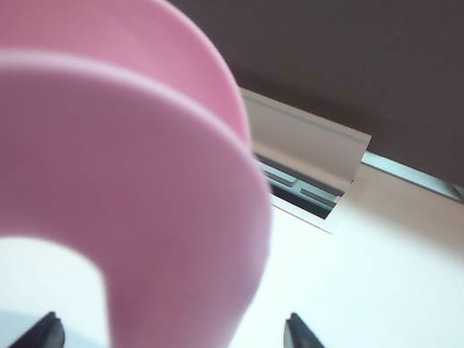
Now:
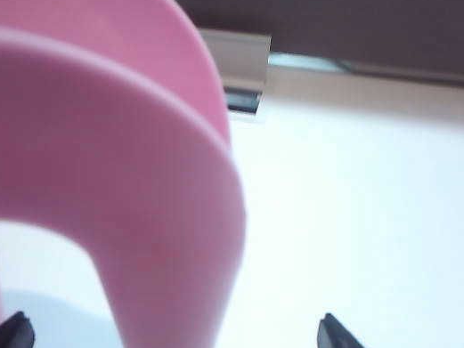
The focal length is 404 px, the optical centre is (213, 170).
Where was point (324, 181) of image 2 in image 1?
[381, 336]
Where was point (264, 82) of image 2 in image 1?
[350, 182]
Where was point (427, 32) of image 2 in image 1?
out of view
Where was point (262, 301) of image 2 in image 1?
out of view
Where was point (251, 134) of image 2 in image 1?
[311, 242]
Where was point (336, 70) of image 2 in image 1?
[443, 192]
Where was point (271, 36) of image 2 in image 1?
[371, 135]
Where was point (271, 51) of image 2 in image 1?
[367, 150]
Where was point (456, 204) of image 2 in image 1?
out of view
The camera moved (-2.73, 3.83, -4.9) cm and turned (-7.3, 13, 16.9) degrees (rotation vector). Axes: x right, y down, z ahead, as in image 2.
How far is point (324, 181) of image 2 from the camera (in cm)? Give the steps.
Same point in image 1: (381, 336)
Lens distortion: small
Corrected for the turn = (381, 336) rotated by (7.3, -13, -16.9) degrees = (307, 233)
Shift in y = 233 - 181 = 52 px
Pixels from centre = 233 - 170 = 63 px
Depth = (focal length · move down - pixels from centre · move ahead) / shift = (404 · 3.83 - 63 · (-4.9)) / 52 = (1547.32 - (-308.7)) / 52 = 1856.02 / 52 = 35.7 cm
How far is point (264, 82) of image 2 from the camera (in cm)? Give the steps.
Same point in image 1: (350, 182)
Lens distortion: small
Corrected for the turn = (350, 182) rotated by (7.3, -13, -16.9) degrees = (246, 106)
Shift in y = 106 - 82 = 24 px
Pixels from centre = 106 - 170 = -64 px
Depth = (focal length · move down - pixels from centre · move ahead) / shift = (404 · 3.83 - (-64) · (-4.9)) / 24 = (1547.32 - 313.6) / 24 = 1233.72 / 24 = 51.4 cm
